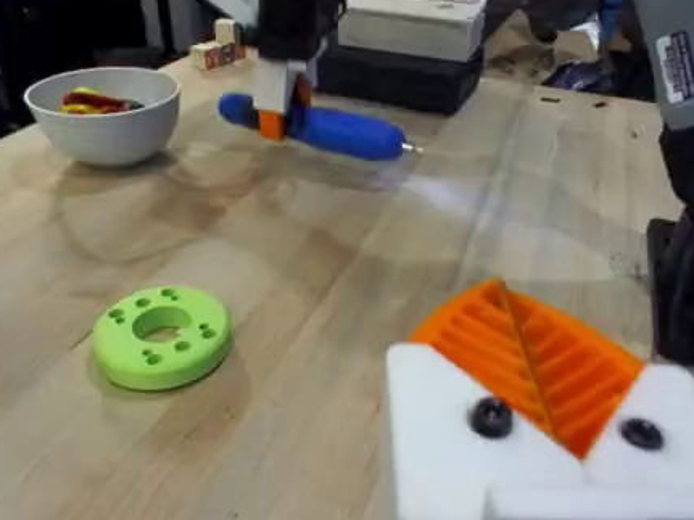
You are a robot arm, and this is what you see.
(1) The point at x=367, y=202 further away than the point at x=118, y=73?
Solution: no
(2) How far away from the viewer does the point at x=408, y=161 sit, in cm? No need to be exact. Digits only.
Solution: 67
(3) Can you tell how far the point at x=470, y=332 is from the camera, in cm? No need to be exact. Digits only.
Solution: 15
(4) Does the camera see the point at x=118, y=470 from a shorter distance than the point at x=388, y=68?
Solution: yes
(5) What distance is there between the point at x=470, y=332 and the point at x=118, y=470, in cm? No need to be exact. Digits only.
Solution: 26
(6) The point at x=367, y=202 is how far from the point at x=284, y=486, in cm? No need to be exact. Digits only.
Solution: 33
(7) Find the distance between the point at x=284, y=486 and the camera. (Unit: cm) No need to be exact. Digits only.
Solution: 32
